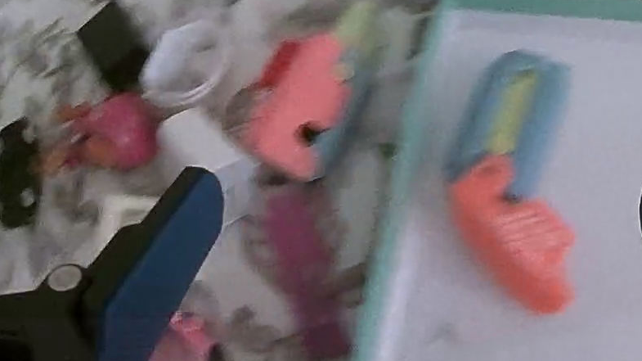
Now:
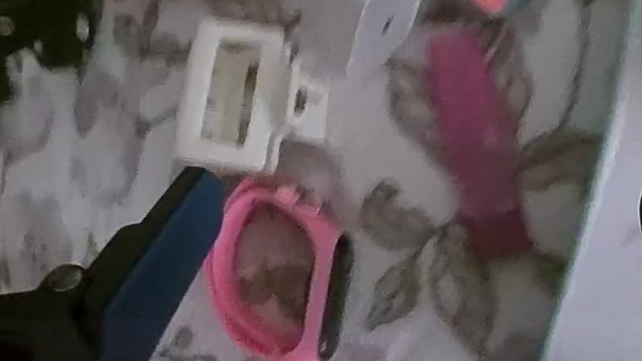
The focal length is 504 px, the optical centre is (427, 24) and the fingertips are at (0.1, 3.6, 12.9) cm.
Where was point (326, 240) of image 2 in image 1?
[203, 349]
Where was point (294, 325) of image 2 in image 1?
out of view
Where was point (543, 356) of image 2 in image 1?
out of view
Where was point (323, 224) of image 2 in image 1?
[203, 337]
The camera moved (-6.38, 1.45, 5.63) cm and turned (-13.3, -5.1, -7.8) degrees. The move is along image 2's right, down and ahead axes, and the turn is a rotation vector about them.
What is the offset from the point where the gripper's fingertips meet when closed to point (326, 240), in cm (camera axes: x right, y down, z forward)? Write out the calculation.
Match in image 1: (203, 349)
Lens distortion: too large to triangulate
Depth ≈ 14.6 cm
Right of the camera ≈ -3.2 cm
Down from the camera ≈ 6.8 cm
Offset = (right, down, depth) − fingertips = (-3.2, 6.8, 14.6) − (0.1, 3.6, 12.9) = (-3.3, 3.2, 1.7) cm
Would the fingertips close on that exact spot? no
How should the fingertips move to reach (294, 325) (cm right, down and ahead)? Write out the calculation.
Match in image 1: out of view, so can't triangulate
Depth ≈ 14.8 cm
Right of the camera ≈ -4.6 cm
Down from the camera ≈ 10.4 cm
Offset = (right, down, depth) − fingertips = (-4.6, 10.4, 14.8) − (0.1, 3.6, 12.9) = (-4.7, 6.8, 1.9) cm
Would the fingertips close on that exact spot? no
